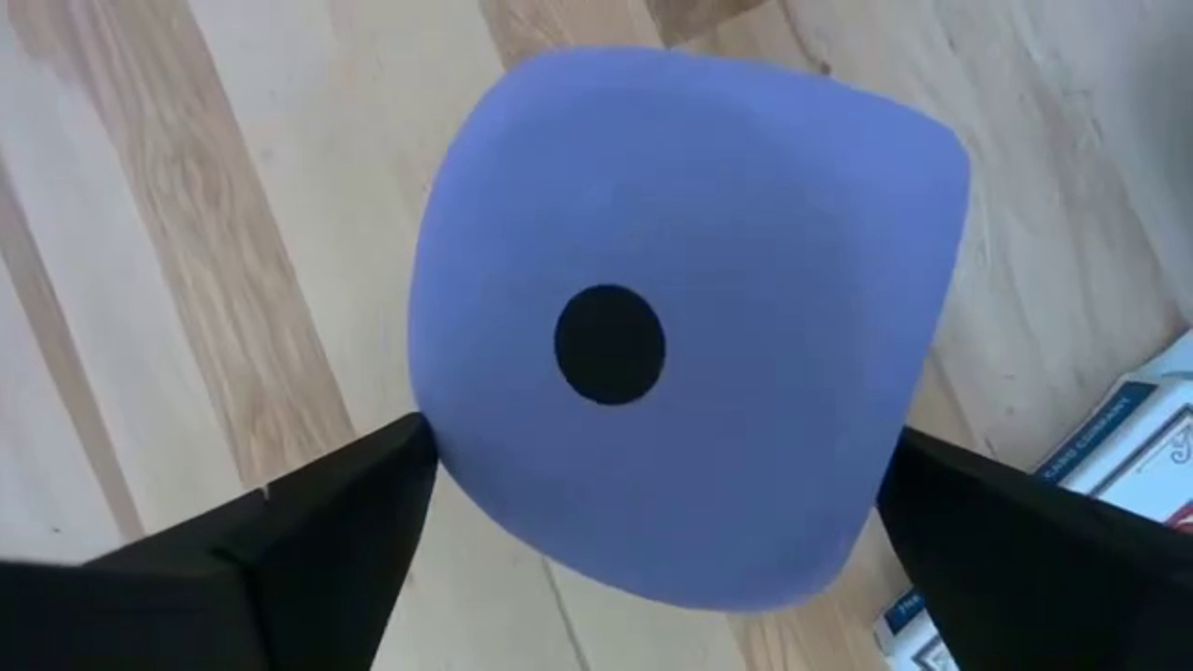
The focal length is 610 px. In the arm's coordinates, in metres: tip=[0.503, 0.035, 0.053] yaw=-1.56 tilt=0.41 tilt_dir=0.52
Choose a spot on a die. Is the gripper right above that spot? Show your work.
Die: at (683, 315)
Spot straight below the gripper: (654, 441)
Error right in the picture ≈ 0.006 m
Error up in the picture ≈ 0.022 m
Picture right, in the arm's axes = (cos(yaw), sin(yaw)) = (cos(-1.56), sin(-1.56)) = (0.011, -1.000)
Picture up, in the arm's axes = (-sin(yaw), cos(yaw)) = (1.000, 0.011)
Move = error right · picture right + error up · picture up = 0.006 · (0.011, -1.000) + 0.022 · (1.000, 0.011) = (0.022, -0.006) m
Target = tip + move = (0.503, 0.035) + (0.022, -0.006) = (0.525, 0.029) m
Distance to move = √(0.022² + (-0.006)²) = 0.023 m
Lined up (within 0.02 m)? 0.023 ≥ 0.02, so no
